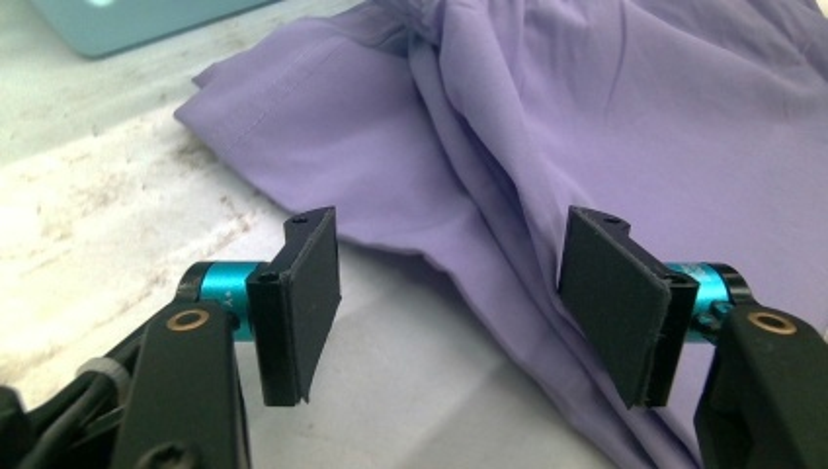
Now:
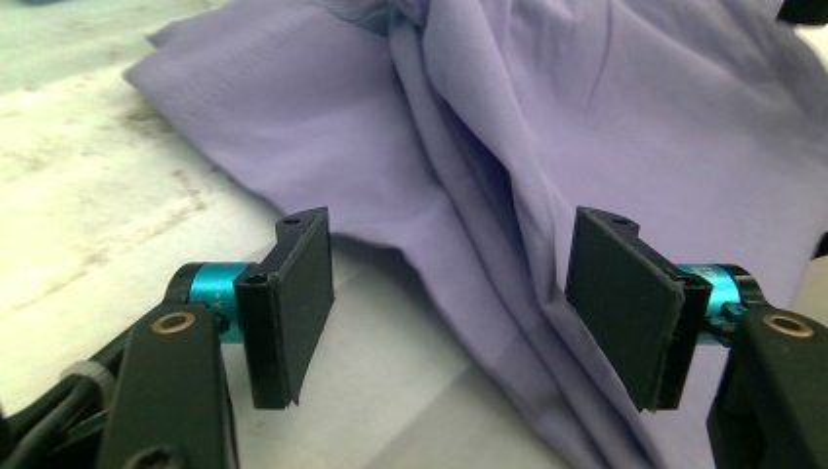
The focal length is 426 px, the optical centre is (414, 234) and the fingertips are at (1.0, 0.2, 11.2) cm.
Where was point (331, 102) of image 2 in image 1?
[359, 123]
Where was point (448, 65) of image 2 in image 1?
[461, 84]
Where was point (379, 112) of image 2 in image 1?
[405, 129]
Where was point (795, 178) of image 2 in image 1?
out of view
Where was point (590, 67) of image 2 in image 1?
[607, 69]
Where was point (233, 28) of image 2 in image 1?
[266, 63]
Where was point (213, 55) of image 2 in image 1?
[250, 90]
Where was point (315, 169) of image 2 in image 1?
[348, 186]
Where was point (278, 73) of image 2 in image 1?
[309, 100]
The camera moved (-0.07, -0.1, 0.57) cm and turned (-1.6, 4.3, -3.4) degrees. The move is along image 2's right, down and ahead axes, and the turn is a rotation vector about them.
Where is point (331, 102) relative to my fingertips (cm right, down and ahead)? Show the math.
Same point in image 1: (359, 123)
Lens distortion: small
Corrected for the turn = (359, 123) rotated by (1.6, -4.3, 3.4) degrees = (333, 105)
Shift in y = 105 - 102 = 3 px, too small to triangulate
Depth by eye ≈ 11.4 cm
Right of the camera = (x - centre x) · depth / focal length = (331 - 414) · 11.4 / 426 = -2.2 cm
Down from the camera = (y - centre y) · depth / focal length = (102 - 234) · 11.4 / 426 = -3.5 cm
From the fingertips = (right, down, depth) - fingertips = (-2.2, -3.5, 11.4) - (1.0, 0.2, 11.2) = (-3.2, -3.7, 0.2) cm
Is that point where the fingertips would close? no
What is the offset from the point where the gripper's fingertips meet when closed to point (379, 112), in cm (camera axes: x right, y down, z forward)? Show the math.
Same point in image 1: (405, 129)
Lens distortion: small
Corrected for the turn = (405, 129) rotated by (1.6, -4.3, 3.4) degrees = (379, 115)
Shift in y = 115 - 112 = 3 px, too small to triangulate
Depth by eye ≈ 11.9 cm
Right of the camera = (x - centre x) · depth / focal length = (379 - 414) · 11.9 / 426 = -1.0 cm
Down from the camera = (y - centre y) · depth / focal length = (112 - 234) · 11.9 / 426 = -3.4 cm
From the fingertips = (right, down, depth) - fingertips = (-1.0, -3.4, 11.9) - (1.0, 0.2, 11.2) = (-2.0, -3.6, 0.7) cm
Is that point where the fingertips would close? no
